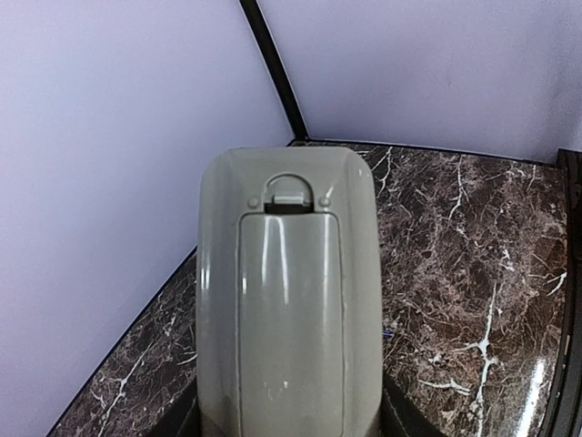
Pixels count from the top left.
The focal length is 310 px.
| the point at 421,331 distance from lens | 38.4 centimetres |
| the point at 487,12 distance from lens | 41.3 centimetres |
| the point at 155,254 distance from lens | 64.0 centimetres |
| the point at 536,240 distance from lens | 39.3 centimetres |
